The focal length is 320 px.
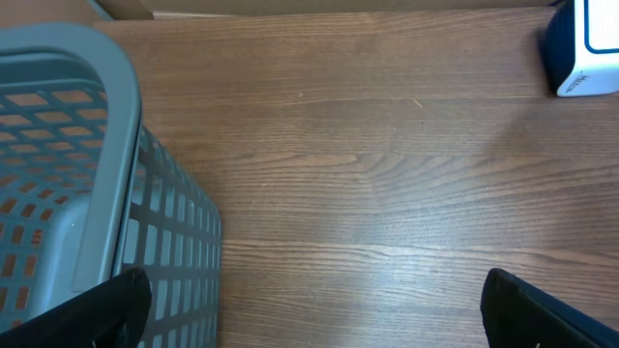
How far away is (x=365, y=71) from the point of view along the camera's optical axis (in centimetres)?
48.2

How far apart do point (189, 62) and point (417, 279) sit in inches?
18.90

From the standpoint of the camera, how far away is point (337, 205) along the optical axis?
423 millimetres

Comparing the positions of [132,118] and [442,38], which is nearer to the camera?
[132,118]

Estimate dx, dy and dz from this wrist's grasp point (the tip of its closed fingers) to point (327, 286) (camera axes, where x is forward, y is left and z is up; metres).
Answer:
(0.297, -0.021, -0.106)

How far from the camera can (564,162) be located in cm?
41.0

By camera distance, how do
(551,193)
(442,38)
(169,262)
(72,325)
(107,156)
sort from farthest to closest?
1. (442,38)
2. (551,193)
3. (169,262)
4. (107,156)
5. (72,325)

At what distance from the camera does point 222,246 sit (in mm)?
421

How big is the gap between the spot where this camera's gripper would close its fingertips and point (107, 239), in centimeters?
10.5

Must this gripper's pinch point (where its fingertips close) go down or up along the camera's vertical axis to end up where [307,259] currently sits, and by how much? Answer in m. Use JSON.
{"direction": "down", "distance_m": 0.075}

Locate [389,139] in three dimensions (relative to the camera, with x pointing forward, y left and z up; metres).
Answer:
(0.444, -0.110, 0.050)

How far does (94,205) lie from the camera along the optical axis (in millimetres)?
151

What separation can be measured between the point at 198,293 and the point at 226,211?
13.8cm

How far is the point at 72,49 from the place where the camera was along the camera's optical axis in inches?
7.23

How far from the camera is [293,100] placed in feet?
1.570

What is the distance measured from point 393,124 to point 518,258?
23.3cm

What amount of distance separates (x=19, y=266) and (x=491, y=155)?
0.611 metres

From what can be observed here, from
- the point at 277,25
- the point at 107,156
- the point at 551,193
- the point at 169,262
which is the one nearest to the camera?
the point at 107,156

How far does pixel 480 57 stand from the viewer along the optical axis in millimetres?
470

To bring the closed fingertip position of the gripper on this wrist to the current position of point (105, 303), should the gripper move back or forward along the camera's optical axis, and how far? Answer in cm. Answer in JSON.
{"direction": "back", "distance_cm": 2.2}

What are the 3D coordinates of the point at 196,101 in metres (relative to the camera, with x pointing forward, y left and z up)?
(0.496, 0.181, 0.117)

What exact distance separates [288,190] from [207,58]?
0.271m

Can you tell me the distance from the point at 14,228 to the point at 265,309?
0.311 metres

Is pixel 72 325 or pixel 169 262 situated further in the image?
pixel 169 262

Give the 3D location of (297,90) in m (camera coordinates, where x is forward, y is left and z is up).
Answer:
(0.483, 0.021, 0.130)

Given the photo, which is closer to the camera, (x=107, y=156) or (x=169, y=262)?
(x=107, y=156)

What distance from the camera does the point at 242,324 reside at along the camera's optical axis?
15.31 inches
